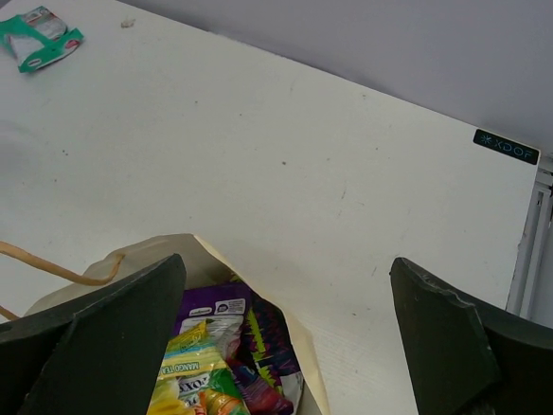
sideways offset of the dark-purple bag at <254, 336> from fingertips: 4.2 centimetres to the left.
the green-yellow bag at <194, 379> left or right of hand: Left.
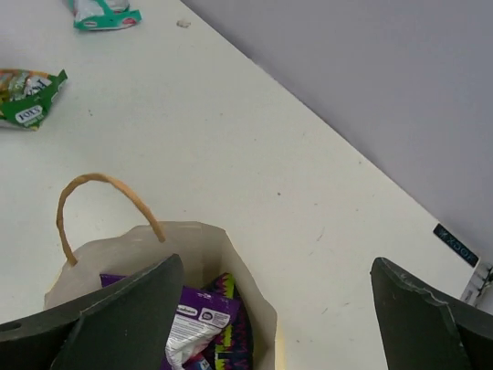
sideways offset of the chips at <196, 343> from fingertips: 8.8 centimetres to the left.
